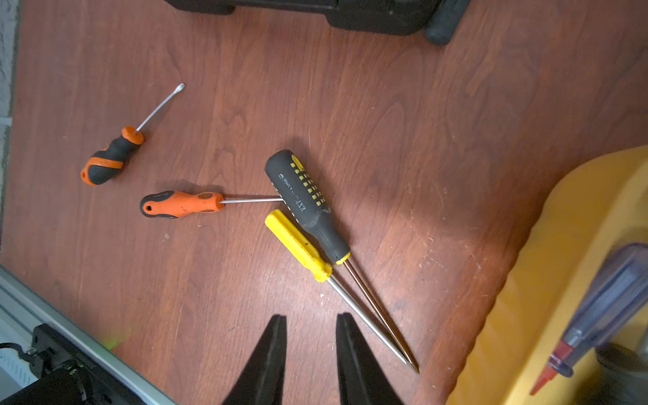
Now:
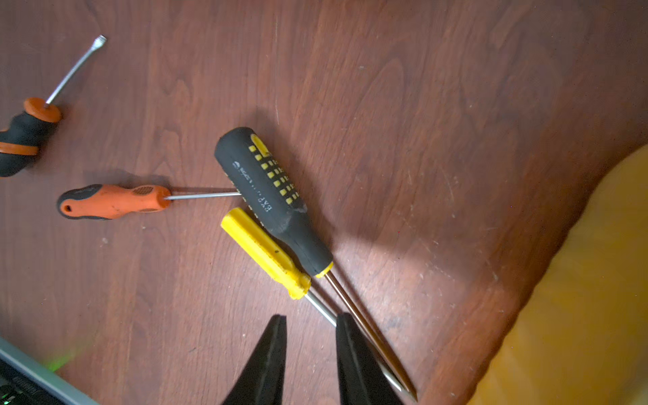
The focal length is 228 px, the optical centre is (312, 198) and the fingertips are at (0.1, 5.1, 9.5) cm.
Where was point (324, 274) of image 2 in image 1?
[343, 262]
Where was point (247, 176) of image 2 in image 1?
[289, 184]
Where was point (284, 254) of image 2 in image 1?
[312, 246]
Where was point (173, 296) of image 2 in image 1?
[219, 283]
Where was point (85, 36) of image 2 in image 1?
[169, 83]
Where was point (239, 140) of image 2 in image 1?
[283, 158]
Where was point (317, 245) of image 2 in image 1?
[338, 238]
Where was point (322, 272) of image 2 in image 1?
[342, 259]
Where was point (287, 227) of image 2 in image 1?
[316, 223]
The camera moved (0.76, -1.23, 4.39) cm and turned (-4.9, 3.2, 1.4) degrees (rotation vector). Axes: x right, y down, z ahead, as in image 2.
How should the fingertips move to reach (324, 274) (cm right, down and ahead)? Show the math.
In image 1: (343, 262)
Lens distortion: small
Without the rotation = (343, 262) rotated by (4.9, -3.2, -1.4) degrees = (331, 240)
Shift in y = 240 - 274 = -34 px
Pixels from centre = 240 - 198 = 42 px
Depth = (focal length * move down - pixels from centre * move ahead) / shift = (228 * (-1.23) - 42 * 4.39) / (-34) = (-280.44 - 184.38) / (-34) = -464.82 / (-34) = 13.7 cm
Right of the camera: about 0.7 cm
Down from the camera: about 4.2 cm
Offset = (right, down, depth) - fingertips = (0.7, 4.2, 13.7) - (0.1, 5.1, 9.5) = (0.6, -0.9, 4.2) cm
Between the fingers? no
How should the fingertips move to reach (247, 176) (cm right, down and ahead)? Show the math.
In image 1: (289, 184)
Lens distortion: small
Without the rotation = (289, 184) rotated by (4.9, -3.2, -1.4) degrees = (275, 165)
Shift in x = 275 - 247 = 28 px
Pixels from centre = 275 - 312 = -37 px
Depth = (focal length * move right - pixels from centre * move ahead) / shift = (228 * 0.76 - (-37) * 4.39) / 28 = (173.28 - (-162.43)) / 28 = 335.71 / 28 = 12.0 cm
Right of the camera = (x - centre x) * depth / focal length = (247 - 312) * 12.0 / 228 = -3.4 cm
Down from the camera = (y - centre y) * depth / focal length = (176 - 198) * 12.0 / 228 = -1.2 cm
Offset = (right, down, depth) - fingertips = (-3.4, -1.2, 12.0) - (0.1, 5.1, 9.5) = (-3.5, -6.3, 2.5) cm
Between the fingers? no
